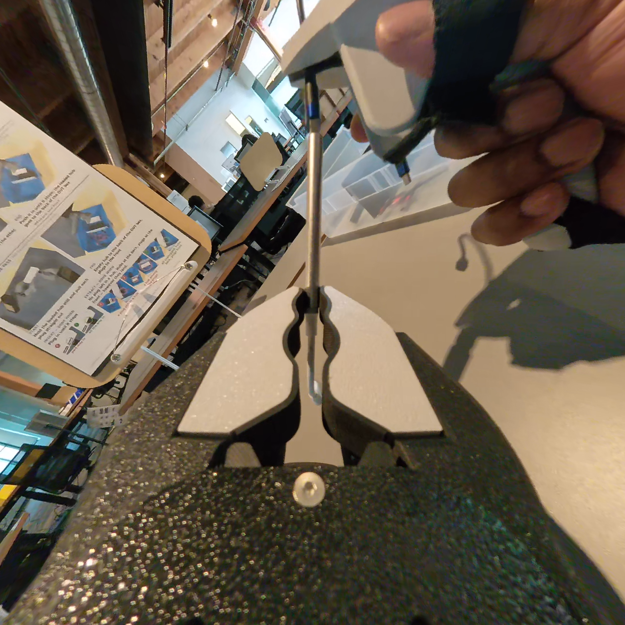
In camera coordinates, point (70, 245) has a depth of 0.428 m.
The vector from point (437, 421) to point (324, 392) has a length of 0.029 m.
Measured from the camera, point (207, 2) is 4.803 m away.
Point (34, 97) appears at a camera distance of 3.099 m.
